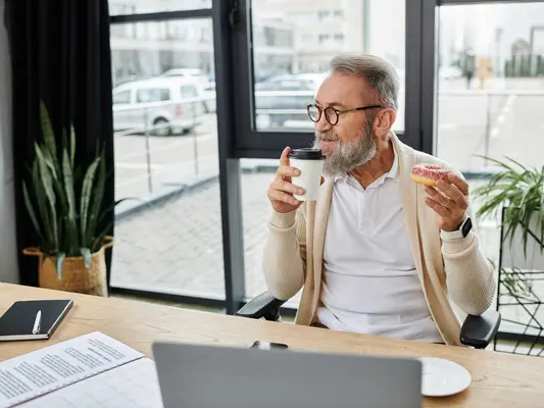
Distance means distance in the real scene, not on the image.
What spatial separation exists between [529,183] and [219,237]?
1756 millimetres

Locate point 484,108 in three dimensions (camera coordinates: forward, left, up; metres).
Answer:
(3.15, -0.98, 0.44)

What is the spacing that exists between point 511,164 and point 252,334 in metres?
1.96

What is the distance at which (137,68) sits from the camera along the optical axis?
3759 millimetres

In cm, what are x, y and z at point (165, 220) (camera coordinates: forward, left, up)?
(400, 62, -10)

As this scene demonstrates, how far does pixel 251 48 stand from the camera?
11.2ft

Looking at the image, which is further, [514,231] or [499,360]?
[514,231]

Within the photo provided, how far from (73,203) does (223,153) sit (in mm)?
789

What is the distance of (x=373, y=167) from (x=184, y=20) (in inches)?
71.7

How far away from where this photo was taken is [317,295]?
6.86 feet

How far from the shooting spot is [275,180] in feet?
5.90

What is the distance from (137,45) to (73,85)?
1.32 ft

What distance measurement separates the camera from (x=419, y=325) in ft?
6.59

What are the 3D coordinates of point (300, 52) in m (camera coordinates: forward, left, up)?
(3.37, -0.14, 0.75)

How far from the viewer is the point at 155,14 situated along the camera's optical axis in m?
3.59

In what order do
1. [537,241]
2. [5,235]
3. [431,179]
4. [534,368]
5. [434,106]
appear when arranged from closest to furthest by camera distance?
[534,368] < [431,179] < [537,241] < [434,106] < [5,235]

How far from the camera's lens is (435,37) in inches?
119

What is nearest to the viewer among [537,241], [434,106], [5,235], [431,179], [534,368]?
[534,368]

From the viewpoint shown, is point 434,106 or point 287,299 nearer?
point 287,299

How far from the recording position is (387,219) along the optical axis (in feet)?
6.81

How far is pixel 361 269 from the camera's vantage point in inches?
81.4

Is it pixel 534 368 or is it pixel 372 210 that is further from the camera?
pixel 372 210

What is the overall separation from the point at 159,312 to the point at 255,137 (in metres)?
1.78
